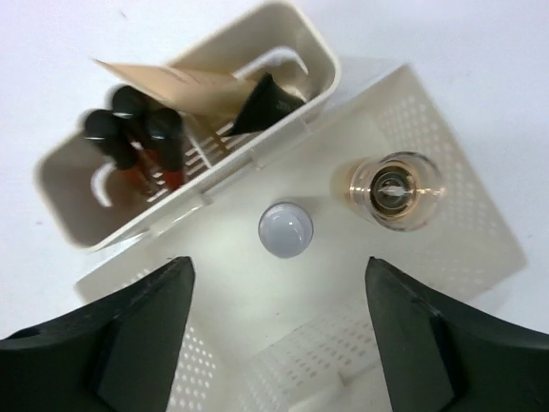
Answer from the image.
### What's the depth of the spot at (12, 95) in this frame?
Seen from the camera, the spot at (12, 95) lies at a depth of 10.8 in.

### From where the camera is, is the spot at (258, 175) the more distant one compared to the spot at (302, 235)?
yes

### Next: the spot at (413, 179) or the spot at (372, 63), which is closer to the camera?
Of the spot at (413, 179) and the spot at (372, 63), nearest the camera position is the spot at (413, 179).

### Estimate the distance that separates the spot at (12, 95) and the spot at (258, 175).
The 3D distance between the spot at (12, 95) and the spot at (258, 175) comes to 7.5 in.

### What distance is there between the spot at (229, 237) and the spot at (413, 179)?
As the crow flies, the spot at (229, 237) to the spot at (413, 179) is 5.9 in.

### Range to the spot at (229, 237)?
The distance between the camera and the spot at (229, 237) comes out to 11.0 in.

